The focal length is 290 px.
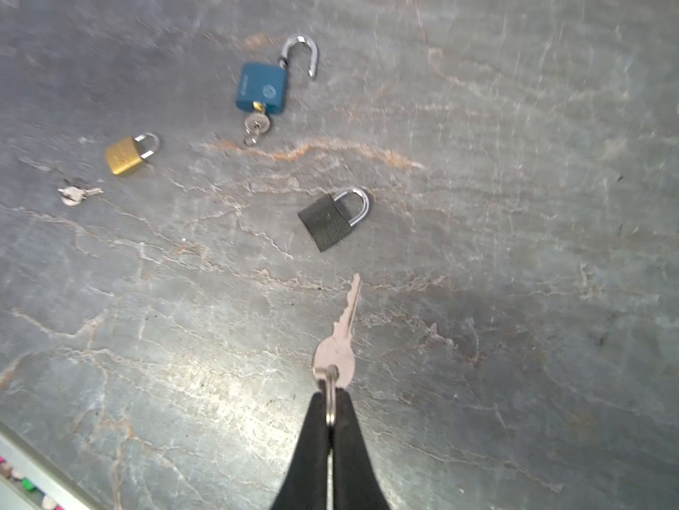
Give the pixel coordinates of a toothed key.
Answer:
(337,353)

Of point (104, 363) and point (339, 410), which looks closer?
point (339, 410)

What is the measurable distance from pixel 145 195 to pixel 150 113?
73 mm

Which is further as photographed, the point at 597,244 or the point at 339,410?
the point at 597,244

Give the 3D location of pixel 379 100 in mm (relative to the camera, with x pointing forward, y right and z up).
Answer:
(237, 33, 121)

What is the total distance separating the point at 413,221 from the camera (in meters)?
0.217

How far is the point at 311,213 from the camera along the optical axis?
0.206 m

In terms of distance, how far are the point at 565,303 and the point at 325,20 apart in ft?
0.951

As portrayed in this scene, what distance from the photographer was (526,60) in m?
0.240

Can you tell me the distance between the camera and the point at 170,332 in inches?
8.10

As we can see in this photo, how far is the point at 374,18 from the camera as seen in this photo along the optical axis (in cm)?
25.3

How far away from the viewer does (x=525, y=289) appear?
0.205 meters

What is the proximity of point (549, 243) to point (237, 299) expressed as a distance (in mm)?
229

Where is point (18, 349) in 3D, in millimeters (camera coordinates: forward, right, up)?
(207, -242, -67)

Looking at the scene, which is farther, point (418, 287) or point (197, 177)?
point (197, 177)

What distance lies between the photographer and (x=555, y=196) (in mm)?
217

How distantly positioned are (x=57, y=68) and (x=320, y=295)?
1.058ft

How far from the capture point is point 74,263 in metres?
0.218
